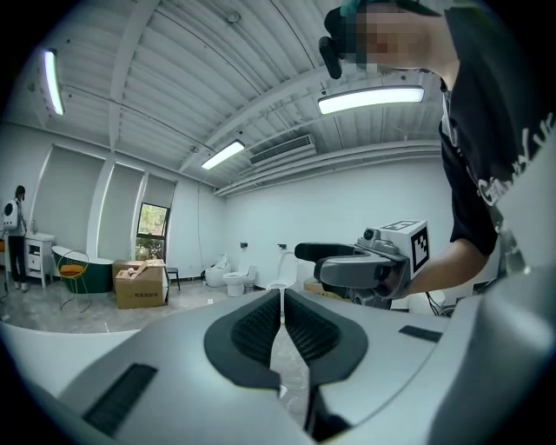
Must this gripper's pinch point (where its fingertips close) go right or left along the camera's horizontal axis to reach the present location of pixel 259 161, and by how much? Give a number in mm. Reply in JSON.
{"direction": "left", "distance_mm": 378}

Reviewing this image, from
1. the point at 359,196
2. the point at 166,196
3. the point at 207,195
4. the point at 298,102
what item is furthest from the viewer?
the point at 207,195

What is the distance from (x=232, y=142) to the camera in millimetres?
1851

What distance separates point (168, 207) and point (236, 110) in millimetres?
2915

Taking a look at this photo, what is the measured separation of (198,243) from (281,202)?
259.7 cm

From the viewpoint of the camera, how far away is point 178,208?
3.018 m

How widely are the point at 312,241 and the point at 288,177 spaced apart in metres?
1.507

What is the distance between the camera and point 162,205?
2.749 meters

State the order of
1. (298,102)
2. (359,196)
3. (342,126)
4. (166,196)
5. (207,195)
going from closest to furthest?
(298,102) < (342,126) < (359,196) < (166,196) < (207,195)

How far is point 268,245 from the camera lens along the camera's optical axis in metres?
2.984

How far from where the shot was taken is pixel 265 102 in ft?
4.152

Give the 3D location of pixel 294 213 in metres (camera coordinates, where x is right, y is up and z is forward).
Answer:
(0.340, 0.199, 2.751)

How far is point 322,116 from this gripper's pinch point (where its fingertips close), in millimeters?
2100

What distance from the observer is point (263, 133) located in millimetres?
2015

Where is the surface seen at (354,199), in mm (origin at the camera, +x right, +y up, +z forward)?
(1377, 423, 2163)

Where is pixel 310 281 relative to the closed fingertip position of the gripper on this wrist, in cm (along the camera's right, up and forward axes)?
(41.5, -70.7, 148.3)

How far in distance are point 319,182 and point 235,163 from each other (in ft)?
6.542

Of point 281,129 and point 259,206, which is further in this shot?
point 259,206

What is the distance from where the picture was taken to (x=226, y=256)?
10.701 ft

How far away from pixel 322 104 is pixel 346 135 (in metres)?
1.040

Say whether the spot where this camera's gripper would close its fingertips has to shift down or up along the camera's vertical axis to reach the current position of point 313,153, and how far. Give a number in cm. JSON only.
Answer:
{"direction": "up", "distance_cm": 124.5}

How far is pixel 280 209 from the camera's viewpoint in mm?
2952

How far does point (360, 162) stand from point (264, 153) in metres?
1.816

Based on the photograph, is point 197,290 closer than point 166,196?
Yes

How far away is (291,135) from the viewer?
2.029 meters

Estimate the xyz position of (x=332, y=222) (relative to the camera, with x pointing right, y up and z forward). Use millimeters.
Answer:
(1005, 13, 2322)

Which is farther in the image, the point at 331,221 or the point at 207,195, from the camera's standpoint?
the point at 207,195
